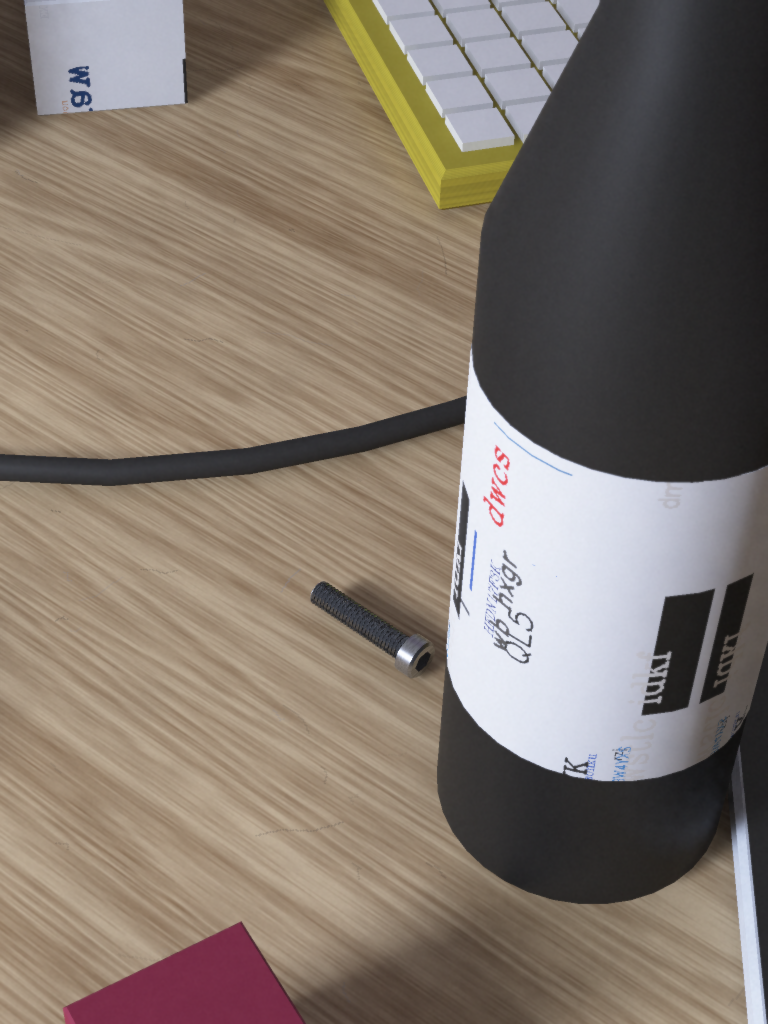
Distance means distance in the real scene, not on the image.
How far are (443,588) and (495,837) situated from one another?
3.14 inches

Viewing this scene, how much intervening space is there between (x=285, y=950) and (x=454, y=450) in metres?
0.150

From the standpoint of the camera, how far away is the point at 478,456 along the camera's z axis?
302 millimetres

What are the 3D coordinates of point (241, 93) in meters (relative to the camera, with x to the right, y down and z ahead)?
(-0.045, -0.133, 0.572)

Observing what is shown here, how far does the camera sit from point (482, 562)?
31.3cm

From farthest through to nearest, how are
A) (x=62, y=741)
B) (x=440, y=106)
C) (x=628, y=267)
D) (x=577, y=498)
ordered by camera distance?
(x=440, y=106) → (x=62, y=741) → (x=577, y=498) → (x=628, y=267)

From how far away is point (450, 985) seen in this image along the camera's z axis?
13.57 inches

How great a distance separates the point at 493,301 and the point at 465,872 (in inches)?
5.30

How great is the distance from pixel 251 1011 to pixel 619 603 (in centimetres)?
9.2

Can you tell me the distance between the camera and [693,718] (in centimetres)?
32.2

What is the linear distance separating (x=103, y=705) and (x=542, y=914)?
105 millimetres

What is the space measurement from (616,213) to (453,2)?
35.0 centimetres

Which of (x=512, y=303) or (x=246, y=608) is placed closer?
(x=512, y=303)

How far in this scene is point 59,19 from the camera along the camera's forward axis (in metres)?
0.537

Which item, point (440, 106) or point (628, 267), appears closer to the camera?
point (628, 267)

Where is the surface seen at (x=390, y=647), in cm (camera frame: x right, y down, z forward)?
(0.1, 3.0, 39.9)

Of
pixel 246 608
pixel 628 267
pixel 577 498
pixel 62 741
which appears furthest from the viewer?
pixel 246 608

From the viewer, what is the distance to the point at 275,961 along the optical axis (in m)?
0.347

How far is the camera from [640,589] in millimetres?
295

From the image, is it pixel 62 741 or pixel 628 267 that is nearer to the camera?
pixel 628 267

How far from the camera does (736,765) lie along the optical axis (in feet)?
1.231

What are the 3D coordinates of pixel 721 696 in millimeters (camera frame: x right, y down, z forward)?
(60, 33, 323)

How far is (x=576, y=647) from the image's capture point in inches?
12.12
